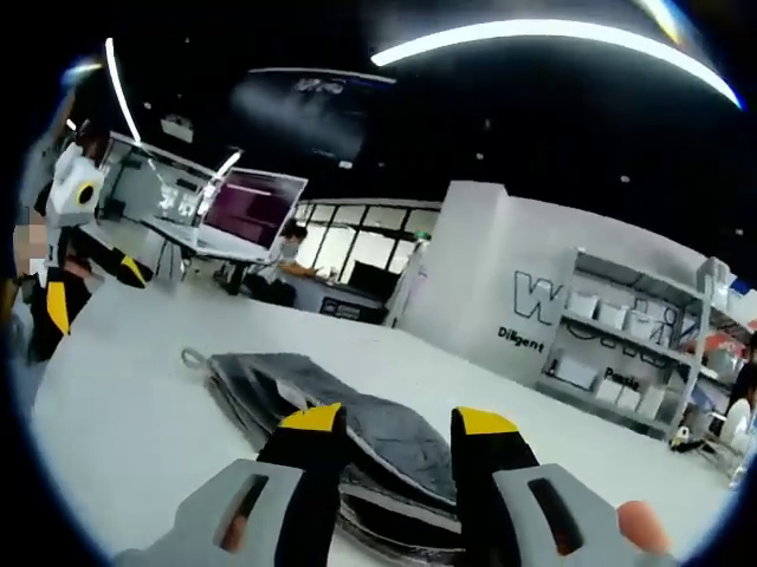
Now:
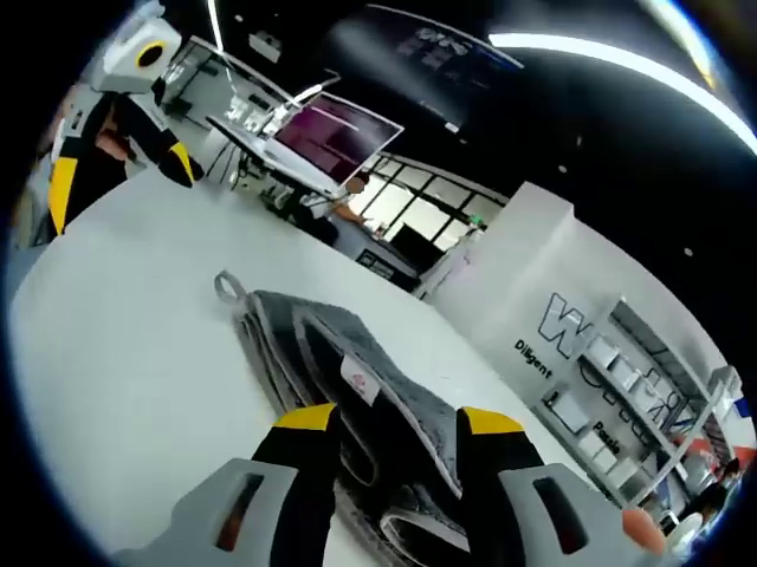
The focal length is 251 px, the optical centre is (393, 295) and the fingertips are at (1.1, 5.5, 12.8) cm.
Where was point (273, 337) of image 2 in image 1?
[233, 386]
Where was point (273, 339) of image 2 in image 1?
[234, 388]
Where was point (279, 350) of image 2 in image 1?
[240, 395]
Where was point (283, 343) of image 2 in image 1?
[241, 389]
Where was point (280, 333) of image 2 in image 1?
[237, 382]
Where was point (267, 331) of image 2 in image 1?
[228, 383]
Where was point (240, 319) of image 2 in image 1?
[209, 380]
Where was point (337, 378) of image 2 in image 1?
[290, 407]
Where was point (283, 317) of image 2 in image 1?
[235, 369]
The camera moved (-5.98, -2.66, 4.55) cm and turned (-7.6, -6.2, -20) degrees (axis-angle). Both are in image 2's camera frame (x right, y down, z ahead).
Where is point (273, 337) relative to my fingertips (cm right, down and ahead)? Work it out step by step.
Match in image 1: (233, 386)
Lens distortion: too large to triangulate
Depth ≈ 17.3 cm
Right of the camera ≈ -9.1 cm
Down from the camera ≈ 3.2 cm
Offset = (right, down, depth) - fingertips = (-9.1, 3.2, 17.3) - (1.1, 5.5, 12.8) = (-10.2, -2.3, 4.5) cm
If I closed now, would that point be between the fingertips? no
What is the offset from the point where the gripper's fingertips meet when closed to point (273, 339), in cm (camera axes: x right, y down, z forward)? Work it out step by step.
Match in image 1: (234, 388)
Lens distortion: too large to triangulate
Depth ≈ 17.2 cm
Right of the camera ≈ -9.0 cm
Down from the camera ≈ 3.3 cm
Offset = (right, down, depth) - fingertips = (-9.0, 3.3, 17.2) - (1.1, 5.5, 12.8) = (-10.1, -2.2, 4.4) cm
If I closed now, would that point be between the fingertips? no
